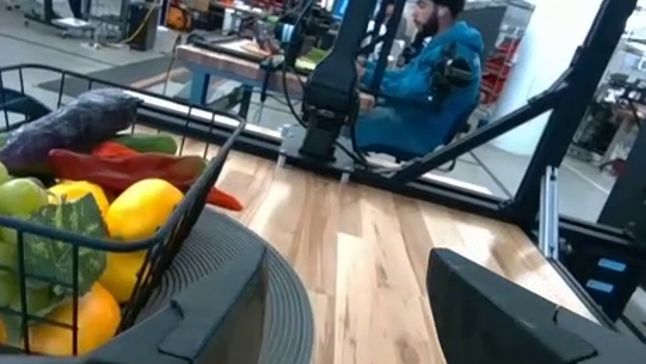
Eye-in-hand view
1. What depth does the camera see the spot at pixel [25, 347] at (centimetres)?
23.0 centimetres
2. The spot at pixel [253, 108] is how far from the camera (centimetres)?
298.0 centimetres
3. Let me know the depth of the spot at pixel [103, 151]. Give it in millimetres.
365 millimetres
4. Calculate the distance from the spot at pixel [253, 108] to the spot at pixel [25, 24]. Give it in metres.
3.591 metres
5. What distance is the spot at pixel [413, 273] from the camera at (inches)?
19.9 inches
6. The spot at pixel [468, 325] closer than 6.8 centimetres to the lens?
no
